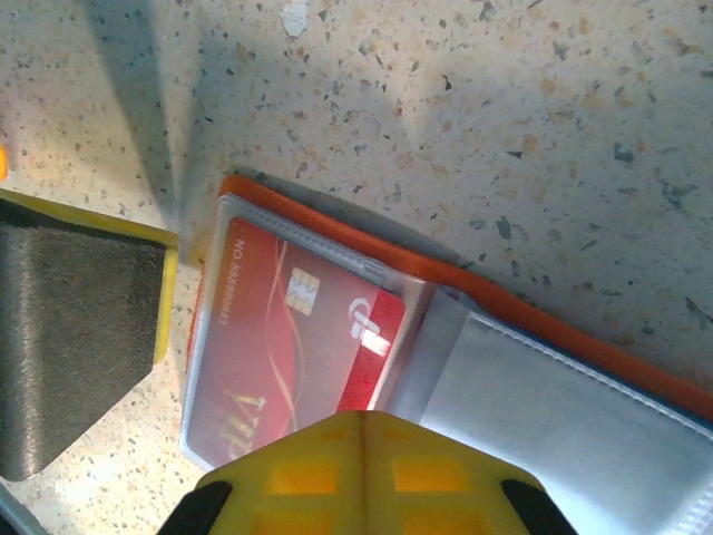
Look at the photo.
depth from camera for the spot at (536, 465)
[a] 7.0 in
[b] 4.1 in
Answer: [b] 4.1 in
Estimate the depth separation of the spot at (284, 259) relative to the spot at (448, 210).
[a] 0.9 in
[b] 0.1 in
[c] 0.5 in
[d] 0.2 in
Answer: [a] 0.9 in
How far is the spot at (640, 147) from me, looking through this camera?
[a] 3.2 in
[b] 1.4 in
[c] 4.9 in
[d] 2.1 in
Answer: [a] 3.2 in
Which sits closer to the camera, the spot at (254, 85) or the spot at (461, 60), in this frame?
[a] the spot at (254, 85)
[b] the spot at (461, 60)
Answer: [b] the spot at (461, 60)
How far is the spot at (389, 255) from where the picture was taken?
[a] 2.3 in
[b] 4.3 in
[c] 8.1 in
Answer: [b] 4.3 in
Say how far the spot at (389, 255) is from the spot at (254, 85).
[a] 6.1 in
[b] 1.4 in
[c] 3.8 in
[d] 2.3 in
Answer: [d] 2.3 in
